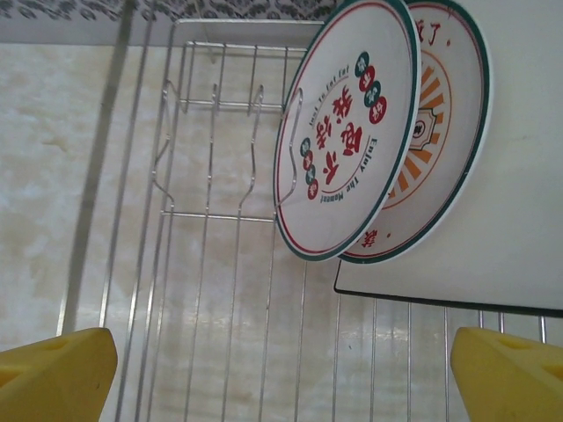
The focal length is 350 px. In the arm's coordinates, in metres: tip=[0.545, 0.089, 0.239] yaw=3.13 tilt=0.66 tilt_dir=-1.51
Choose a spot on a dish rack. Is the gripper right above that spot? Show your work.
Dish rack: at (241, 333)
Where the gripper would land: (294, 304)
Offset right in the picture ≈ -0.048 m
Offset up in the picture ≈ -0.026 m
Picture right, in the arm's axes = (cos(yaw), sin(yaw)) = (cos(3.13), sin(3.13)) = (-1.000, 0.012)
Picture up, in the arm's axes = (-sin(yaw), cos(yaw)) = (-0.012, -1.000)
Move = offset right × picture right + offset up × picture up = -0.048 × (-1.000, 0.012) + (-0.026) × (-0.012, -1.000) = (0.048, 0.025) m
Target = tip + move = (0.545, 0.089) + (0.048, 0.025) = (0.593, 0.114) m
Length of the move = √(0.048² + 0.025²) = 0.054 m
Lined up (within 0.02 m)? 0.054 ≥ 0.02, so no
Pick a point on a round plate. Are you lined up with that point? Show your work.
Round plate: at (358, 72)
Where the gripper would land: (294, 304)
Offset right in the picture ≈ 0.045 m
Offset up in the picture ≈ 0.155 m
Picture right, in the arm's axes = (cos(yaw), sin(yaw)) = (cos(3.13), sin(3.13)) = (-1.000, 0.012)
Picture up, in the arm's axes = (-sin(yaw), cos(yaw)) = (-0.012, -1.000)
Move = offset right × picture right + offset up × picture up = 0.045 × (-1.000, 0.012) + 0.155 × (-0.012, -1.000) = (-0.047, -0.154) m
Target = tip + move = (0.545, 0.089) + (-0.047, -0.154) = (0.498, -0.065) m
Length of the move = √((-0.047)² + (-0.154)²) = 0.161 m
Lined up (within 0.02 m)? 0.161 ≥ 0.02, so no
